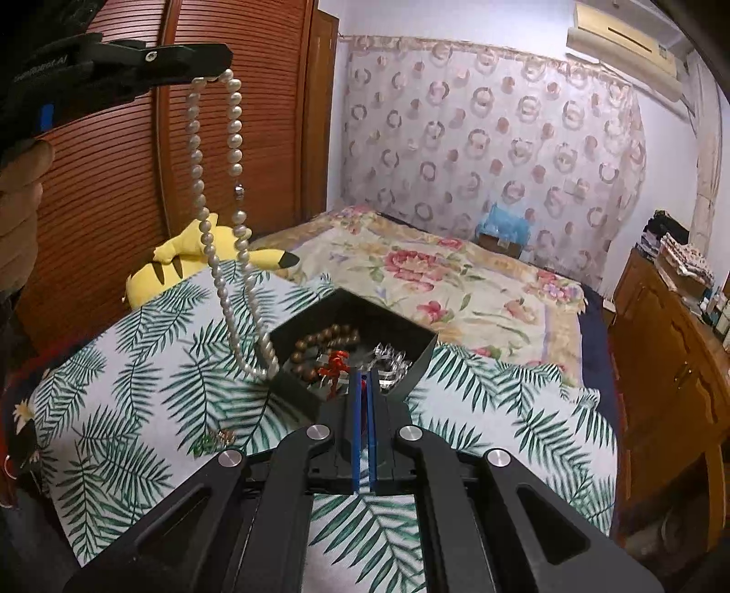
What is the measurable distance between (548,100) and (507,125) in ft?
1.248

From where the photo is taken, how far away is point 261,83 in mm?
844

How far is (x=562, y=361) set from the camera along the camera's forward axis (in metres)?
0.709

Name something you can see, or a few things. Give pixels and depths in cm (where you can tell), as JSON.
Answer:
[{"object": "louvred wardrobe", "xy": [114, 182]}, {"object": "pearl necklace", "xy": [235, 136]}, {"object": "black box", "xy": [292, 388], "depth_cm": 23.3}, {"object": "palm-leaf cloth", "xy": [136, 388], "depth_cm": 24.4}, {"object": "floral bed cover", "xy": [456, 283], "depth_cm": 104.2}]

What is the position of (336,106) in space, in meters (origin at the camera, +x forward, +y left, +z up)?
(1.907, 0.229, 1.692)

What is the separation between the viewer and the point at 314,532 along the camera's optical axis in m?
0.164

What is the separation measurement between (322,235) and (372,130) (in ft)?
4.237

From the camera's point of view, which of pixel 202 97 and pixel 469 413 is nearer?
pixel 469 413

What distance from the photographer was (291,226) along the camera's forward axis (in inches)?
55.56

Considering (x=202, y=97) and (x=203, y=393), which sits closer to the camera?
(x=203, y=393)

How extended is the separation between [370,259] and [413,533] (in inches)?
41.71

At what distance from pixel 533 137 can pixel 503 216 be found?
2.081 feet

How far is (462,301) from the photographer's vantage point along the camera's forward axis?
94.4 cm

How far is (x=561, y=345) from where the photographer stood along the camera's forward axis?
0.776m

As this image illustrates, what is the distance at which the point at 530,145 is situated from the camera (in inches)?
55.18

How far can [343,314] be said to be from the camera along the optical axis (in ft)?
1.099

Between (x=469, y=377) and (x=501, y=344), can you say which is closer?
(x=469, y=377)

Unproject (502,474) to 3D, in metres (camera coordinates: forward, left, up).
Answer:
(0.057, -0.036, -0.043)
